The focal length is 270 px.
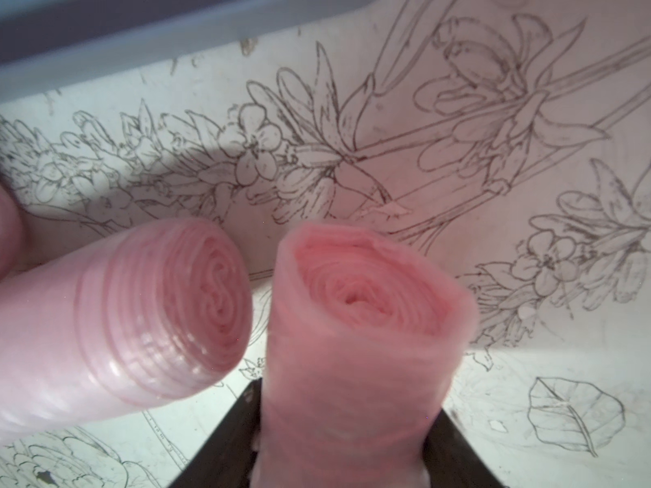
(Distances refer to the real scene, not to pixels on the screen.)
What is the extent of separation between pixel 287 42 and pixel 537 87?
0.229 feet

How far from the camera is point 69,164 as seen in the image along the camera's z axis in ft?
0.333

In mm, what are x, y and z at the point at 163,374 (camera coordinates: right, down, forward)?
(-39, 29, 68)

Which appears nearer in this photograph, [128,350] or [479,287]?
[128,350]

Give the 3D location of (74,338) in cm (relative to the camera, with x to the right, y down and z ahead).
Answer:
(-5.9, 2.1, 6.7)

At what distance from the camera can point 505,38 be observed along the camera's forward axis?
0.226 ft

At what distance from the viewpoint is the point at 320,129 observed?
8.4 centimetres

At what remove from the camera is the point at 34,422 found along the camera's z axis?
0.266ft

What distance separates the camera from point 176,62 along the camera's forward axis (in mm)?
83

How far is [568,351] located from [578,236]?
4.3cm

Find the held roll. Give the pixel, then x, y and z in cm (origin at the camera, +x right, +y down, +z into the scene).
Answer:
(119,321), at (-4.7, 1.7, 6.5)

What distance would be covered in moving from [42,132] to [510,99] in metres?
0.152

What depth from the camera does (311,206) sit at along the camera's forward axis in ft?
0.308

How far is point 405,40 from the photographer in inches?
2.86

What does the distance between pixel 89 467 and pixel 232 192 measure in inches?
8.12

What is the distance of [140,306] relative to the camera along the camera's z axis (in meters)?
0.065

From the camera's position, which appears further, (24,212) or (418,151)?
(24,212)
